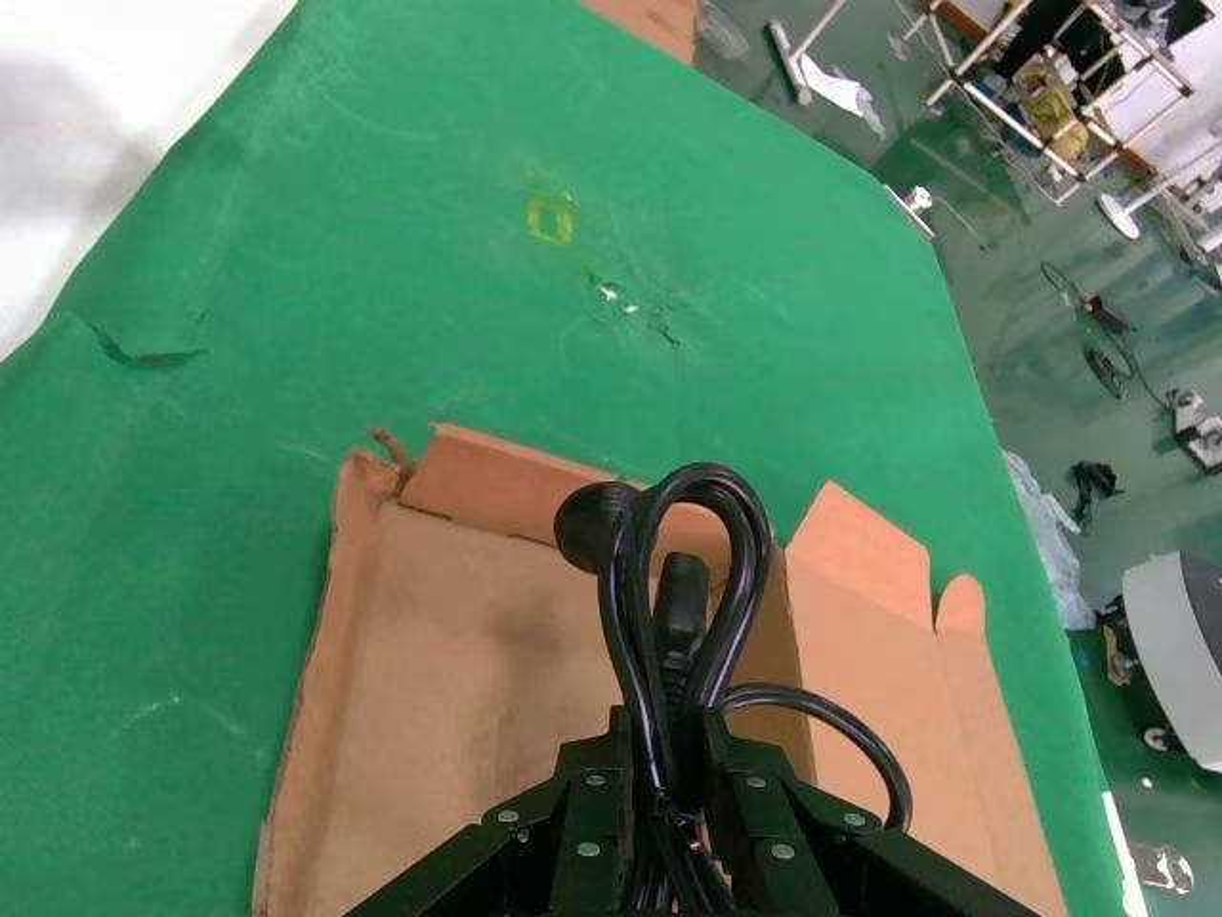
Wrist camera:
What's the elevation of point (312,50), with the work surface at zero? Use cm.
2.1

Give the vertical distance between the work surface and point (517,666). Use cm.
0.0

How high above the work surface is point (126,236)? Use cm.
1.8

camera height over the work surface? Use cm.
29.8

